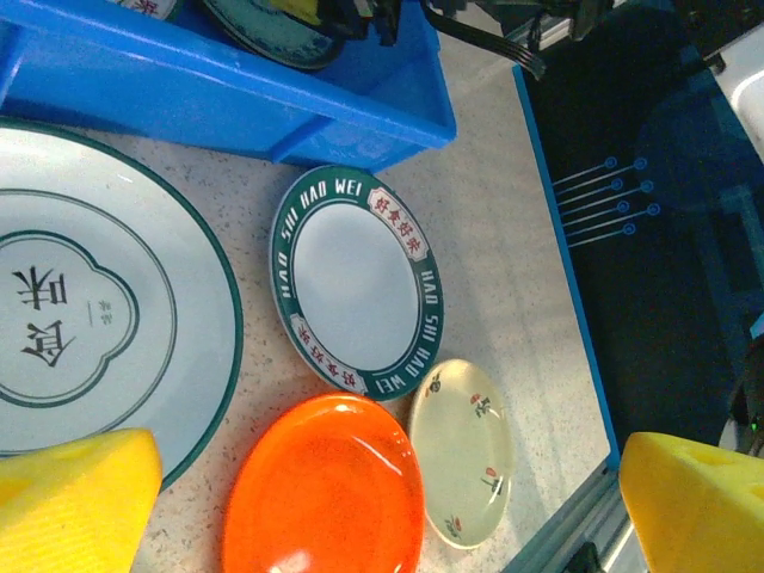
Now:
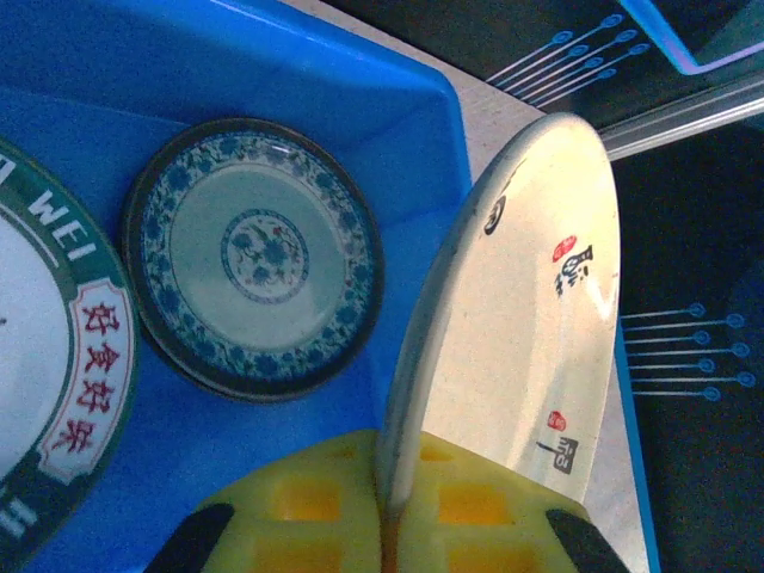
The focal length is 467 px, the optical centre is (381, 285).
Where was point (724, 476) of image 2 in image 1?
[644, 297]
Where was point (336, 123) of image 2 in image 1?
out of view
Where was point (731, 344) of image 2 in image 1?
[639, 183]
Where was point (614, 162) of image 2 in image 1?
[535, 55]
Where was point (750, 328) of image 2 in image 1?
[651, 167]
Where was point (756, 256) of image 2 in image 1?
[650, 107]
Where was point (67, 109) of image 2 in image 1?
out of view
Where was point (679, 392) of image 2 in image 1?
[604, 235]
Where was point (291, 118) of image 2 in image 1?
out of view
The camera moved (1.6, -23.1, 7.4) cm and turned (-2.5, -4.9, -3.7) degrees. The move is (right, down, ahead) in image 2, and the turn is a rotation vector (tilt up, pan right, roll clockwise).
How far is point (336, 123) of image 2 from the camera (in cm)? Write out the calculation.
Same point in image 1: out of view, so can't triangulate
Depth by eye: about 27.5 cm
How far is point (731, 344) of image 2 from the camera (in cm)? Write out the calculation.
Same point in image 1: (639, 183)
Lens distortion: small
Without the rotation = (639, 183) rotated by (2.5, 4.9, 3.7) degrees = (704, 175)
Parallax in y = 175 - 344 = -169 px
Pixels from centre = 175 - 285 = -110 px
Depth = (focal length * move down - pixels from centre * move ahead) / parallax = (467 * (-23.1) - (-110) * 7.4) / (-169) = (-10787.7 - (-814)) / (-169) = -9973.7 / (-169) = 59.0 cm
